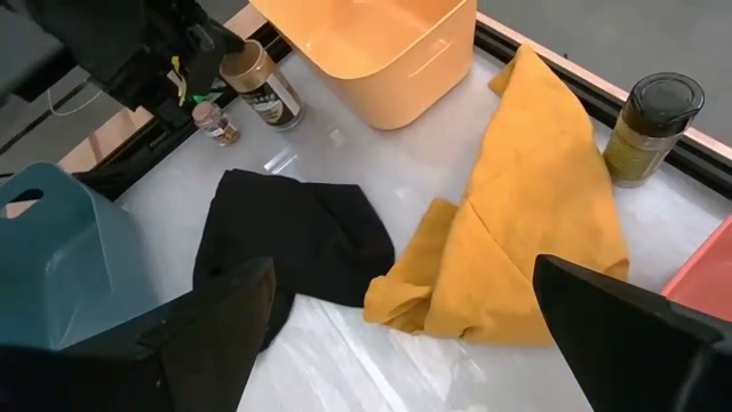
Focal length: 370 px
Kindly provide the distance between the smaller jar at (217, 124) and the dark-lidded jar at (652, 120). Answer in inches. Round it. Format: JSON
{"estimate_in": 19}

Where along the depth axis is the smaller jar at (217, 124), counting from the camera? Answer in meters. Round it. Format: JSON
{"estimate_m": 0.50}

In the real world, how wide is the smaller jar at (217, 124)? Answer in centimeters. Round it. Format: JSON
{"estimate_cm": 4}

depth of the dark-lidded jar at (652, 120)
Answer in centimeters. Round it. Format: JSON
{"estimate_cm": 26}

